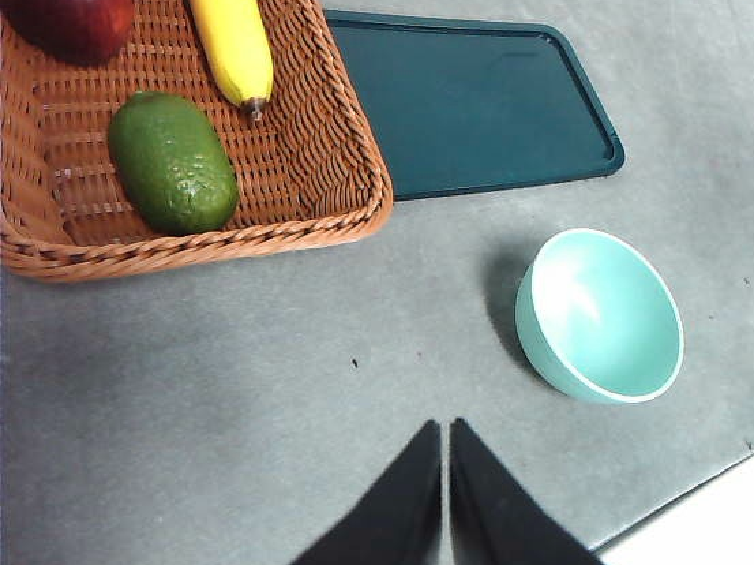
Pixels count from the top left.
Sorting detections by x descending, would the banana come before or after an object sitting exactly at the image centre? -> after
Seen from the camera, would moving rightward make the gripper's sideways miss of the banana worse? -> yes
